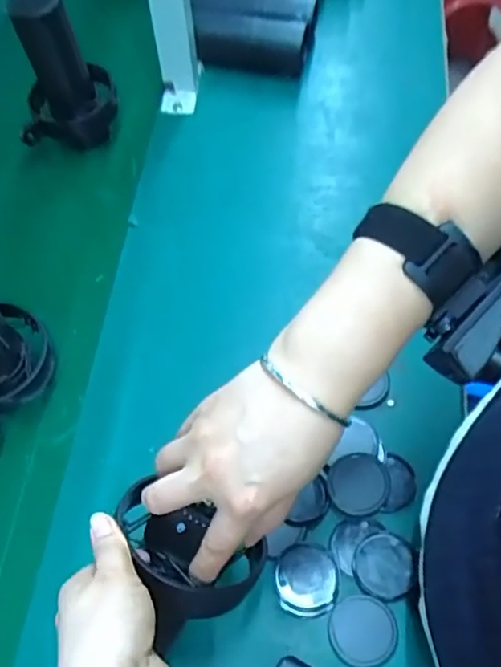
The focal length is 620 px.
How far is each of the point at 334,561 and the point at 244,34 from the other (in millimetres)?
643

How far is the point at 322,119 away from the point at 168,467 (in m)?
0.546

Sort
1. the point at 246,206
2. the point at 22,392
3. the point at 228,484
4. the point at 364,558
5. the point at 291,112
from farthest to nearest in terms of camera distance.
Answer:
the point at 291,112 > the point at 246,206 > the point at 22,392 > the point at 364,558 > the point at 228,484

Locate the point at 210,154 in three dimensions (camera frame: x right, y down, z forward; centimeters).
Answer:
(-4.5, -20.0, 71.6)

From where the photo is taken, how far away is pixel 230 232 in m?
0.686

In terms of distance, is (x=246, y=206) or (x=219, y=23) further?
(x=219, y=23)

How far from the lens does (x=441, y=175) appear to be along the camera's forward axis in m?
0.325

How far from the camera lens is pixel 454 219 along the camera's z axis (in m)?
0.318

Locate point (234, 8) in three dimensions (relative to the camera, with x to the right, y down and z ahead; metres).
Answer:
(-0.021, -0.410, 0.819)

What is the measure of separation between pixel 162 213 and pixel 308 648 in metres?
0.455

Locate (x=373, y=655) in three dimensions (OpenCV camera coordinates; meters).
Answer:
(0.092, 0.240, 0.446)

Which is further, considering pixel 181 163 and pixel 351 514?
pixel 181 163

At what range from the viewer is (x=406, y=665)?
44.5 cm

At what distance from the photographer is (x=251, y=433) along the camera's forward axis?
320 millimetres

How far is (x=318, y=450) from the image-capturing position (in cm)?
32.1

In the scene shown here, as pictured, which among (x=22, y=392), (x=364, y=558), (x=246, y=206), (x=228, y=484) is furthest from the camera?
(x=246, y=206)

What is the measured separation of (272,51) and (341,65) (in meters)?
0.089

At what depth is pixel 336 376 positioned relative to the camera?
0.319 metres

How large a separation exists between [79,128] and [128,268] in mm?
179

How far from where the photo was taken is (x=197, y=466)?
1.071ft

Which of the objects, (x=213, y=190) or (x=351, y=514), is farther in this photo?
(x=213, y=190)

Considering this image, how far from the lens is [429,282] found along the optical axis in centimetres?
32.0

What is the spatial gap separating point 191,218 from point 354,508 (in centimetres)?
36.1
